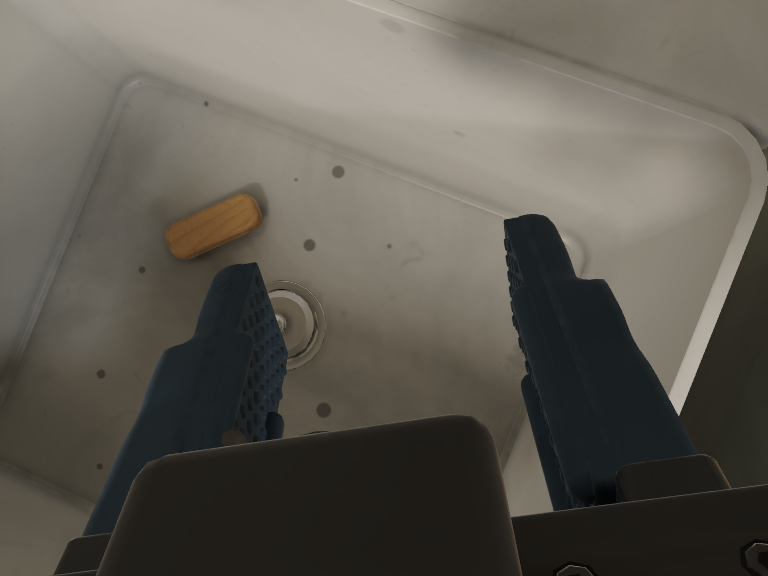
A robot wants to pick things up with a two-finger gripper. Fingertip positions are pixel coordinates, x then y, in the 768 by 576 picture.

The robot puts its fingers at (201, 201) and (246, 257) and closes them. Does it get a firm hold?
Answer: Yes

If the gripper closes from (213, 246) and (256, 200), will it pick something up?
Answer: No

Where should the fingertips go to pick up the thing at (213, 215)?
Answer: [[210, 203], [231, 255]]

